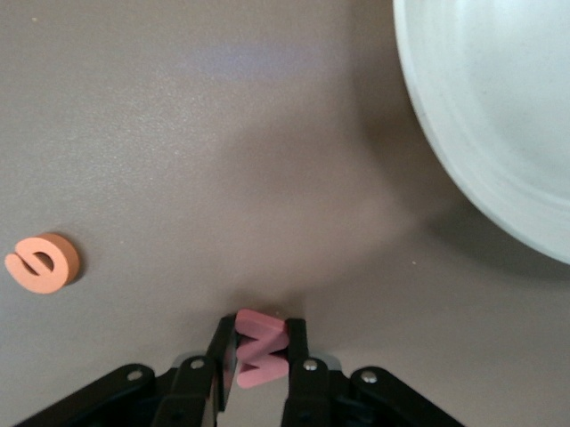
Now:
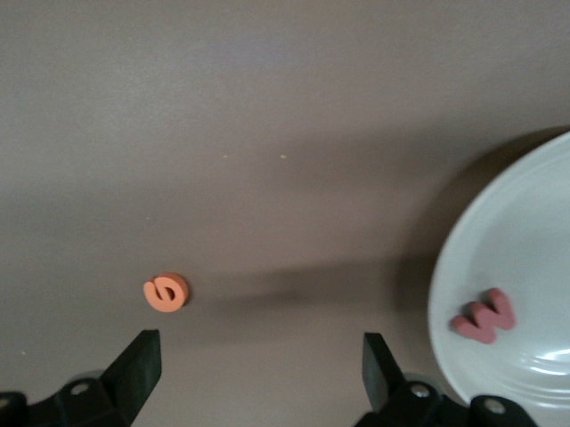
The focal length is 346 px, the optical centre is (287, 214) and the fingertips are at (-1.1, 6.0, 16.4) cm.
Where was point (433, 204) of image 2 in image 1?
out of view
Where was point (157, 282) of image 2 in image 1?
[20, 247]
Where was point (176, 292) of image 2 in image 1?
[54, 258]
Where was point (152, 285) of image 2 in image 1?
[16, 255]
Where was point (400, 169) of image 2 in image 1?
out of view
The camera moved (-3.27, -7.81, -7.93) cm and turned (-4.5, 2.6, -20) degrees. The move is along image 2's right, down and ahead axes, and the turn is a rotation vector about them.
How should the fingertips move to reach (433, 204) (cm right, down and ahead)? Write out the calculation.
Match in image 1: out of view, so can't triangulate
Depth by eye ≈ 19.9 cm
Right of the camera = (x − centre x) × depth / focal length = (433 − 287) × 19.9 / 346 = 8.4 cm
Down from the camera = (y − centre y) × depth / focal length = (204 − 214) × 19.9 / 346 = -0.6 cm
Offset = (right, down, depth) − fingertips = (8.4, -0.6, 19.9) − (-1.1, 6.0, 16.4) = (9.5, -6.6, 3.5) cm
Would the fingertips close on that exact spot? no
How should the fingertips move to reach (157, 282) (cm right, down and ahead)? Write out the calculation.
Match in image 1: (20, 247)
Lens distortion: small
Corrected for the turn = (20, 247) rotated by (4.5, -2.6, 20) degrees = (2, 121)
Parallax in y = 121 − 282 = -161 px
Pixels from centre = 121 − 214 = -93 px
Depth = (focal length × move down − pixels from centre × move ahead) / parallax = (346 × (-7.81) − (-93) × (-7.93)) / (-161) = (-2702.26 − 737.49) / (-161) = -3439.75 / (-161) = 21.4 cm
Right of the camera = (x − centre x) × depth / focal length = (157 − 287) × 21.4 / 346 = -8.0 cm
Down from the camera = (y − centre y) × depth / focal length = (282 − 214) × 21.4 / 346 = 4.2 cm
Offset = (right, down, depth) − fingertips = (-8.0, 4.2, 21.4) − (-1.1, 6.0, 16.4) = (-6.9, -1.8, 5.0) cm
Would the fingertips close on that exact spot? no
